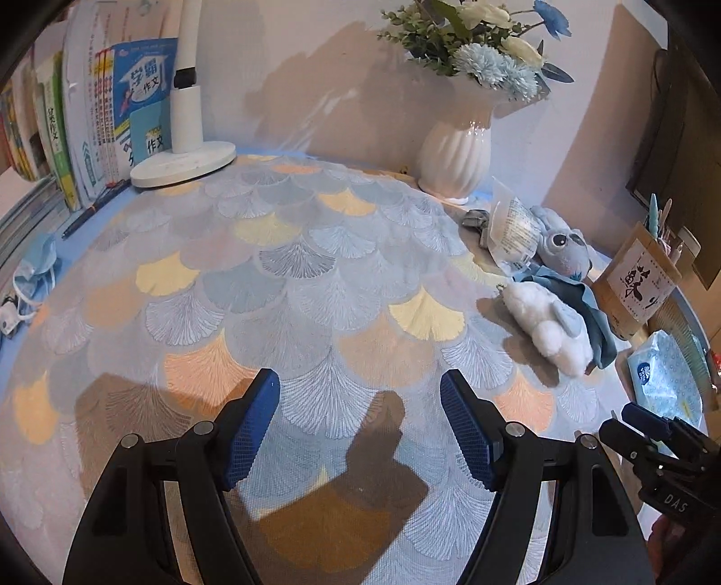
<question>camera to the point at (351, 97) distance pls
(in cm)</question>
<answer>31.5cm</answer>
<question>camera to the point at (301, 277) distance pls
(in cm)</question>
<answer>18.4cm</answer>
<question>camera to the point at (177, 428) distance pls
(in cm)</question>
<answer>10.1cm</answer>
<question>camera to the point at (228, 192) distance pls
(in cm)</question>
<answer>24.5cm</answer>
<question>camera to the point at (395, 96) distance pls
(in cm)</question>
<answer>31.1cm</answer>
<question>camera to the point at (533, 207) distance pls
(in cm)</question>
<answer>31.0cm</answer>
